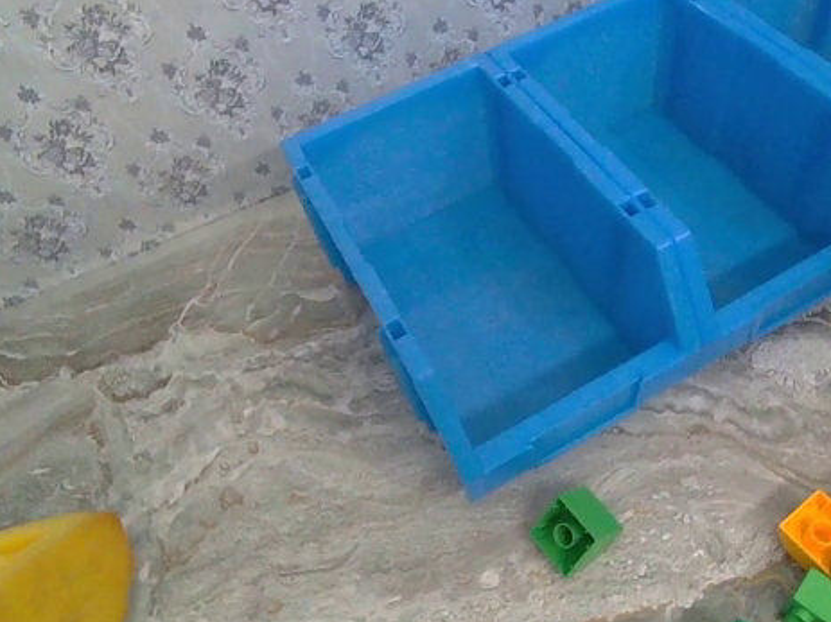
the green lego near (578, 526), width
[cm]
Probably around 4.1 centimetres.
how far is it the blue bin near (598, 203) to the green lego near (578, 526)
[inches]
It's about 7.0 inches.
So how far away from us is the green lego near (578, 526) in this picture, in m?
0.375 metres or so.
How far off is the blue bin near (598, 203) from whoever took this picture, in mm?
Maybe 401 millimetres.
